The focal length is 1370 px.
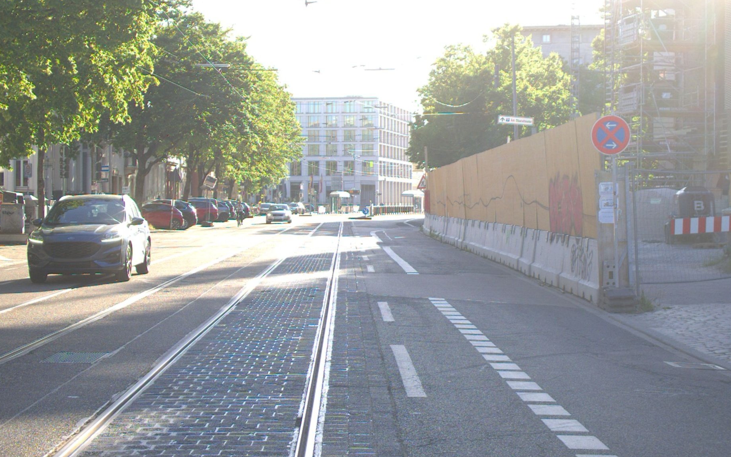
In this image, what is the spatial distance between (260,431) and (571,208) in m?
17.7

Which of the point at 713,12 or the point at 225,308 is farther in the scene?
the point at 713,12

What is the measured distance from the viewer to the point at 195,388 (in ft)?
35.6

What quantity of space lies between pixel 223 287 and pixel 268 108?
52.1m

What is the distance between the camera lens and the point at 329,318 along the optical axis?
706 inches

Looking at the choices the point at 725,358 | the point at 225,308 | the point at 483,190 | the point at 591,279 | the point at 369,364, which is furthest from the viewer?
the point at 483,190

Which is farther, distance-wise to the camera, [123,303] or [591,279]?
[591,279]

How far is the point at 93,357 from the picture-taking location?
12.9 m

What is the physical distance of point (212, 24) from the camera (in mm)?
69886

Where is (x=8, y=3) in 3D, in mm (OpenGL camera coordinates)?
(-7987, 4996, -30616)

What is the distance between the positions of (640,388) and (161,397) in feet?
13.6

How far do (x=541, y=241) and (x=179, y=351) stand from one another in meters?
17.5

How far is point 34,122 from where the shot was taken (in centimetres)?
4504

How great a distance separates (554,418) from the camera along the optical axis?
385 inches

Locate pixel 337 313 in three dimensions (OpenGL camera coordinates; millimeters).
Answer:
(-364, -1116, -17995)

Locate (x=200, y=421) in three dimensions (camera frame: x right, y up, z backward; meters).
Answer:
(-1.12, -1.30, -9.29)

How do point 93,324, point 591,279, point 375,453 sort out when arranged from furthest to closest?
point 591,279
point 93,324
point 375,453

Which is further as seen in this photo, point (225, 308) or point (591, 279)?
point (591, 279)

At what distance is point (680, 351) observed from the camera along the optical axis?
1570 cm

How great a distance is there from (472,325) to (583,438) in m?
8.32

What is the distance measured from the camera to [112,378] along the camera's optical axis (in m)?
11.4

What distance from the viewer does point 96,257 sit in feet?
83.4

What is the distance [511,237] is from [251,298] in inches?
620
